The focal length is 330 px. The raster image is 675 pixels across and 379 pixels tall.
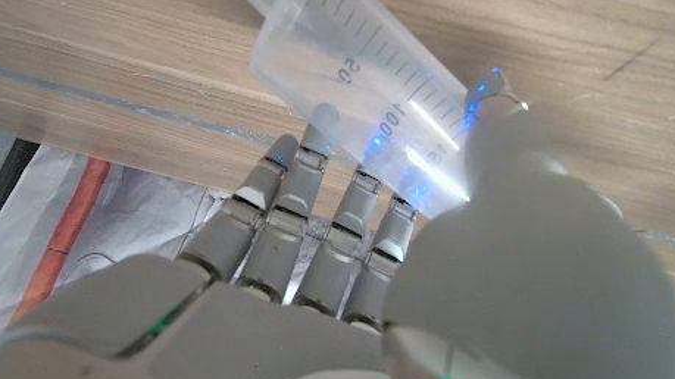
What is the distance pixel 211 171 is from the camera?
1.688ft

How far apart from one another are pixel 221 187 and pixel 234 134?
0.234 meters

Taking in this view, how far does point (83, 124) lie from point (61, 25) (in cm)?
23.5

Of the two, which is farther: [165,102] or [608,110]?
[165,102]

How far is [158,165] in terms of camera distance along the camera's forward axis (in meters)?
0.552

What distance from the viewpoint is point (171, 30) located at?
0.247 m

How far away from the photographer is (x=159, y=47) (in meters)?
0.267

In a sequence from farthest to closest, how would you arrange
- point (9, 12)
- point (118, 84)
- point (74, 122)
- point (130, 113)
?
point (74, 122) > point (130, 113) > point (118, 84) > point (9, 12)

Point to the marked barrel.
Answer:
[359,75]

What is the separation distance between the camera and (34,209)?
581 millimetres

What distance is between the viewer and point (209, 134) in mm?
394

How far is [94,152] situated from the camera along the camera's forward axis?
0.570 metres

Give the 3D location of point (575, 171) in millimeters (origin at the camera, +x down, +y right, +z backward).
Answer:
(-13, 202, -284)

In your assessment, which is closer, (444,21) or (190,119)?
(444,21)

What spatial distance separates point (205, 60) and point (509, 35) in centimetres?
21.4

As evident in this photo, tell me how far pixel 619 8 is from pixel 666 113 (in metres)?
0.092

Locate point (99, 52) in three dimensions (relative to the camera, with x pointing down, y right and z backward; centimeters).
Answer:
(-10.7, -20.4, -29.2)

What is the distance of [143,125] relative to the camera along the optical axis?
1.365 ft
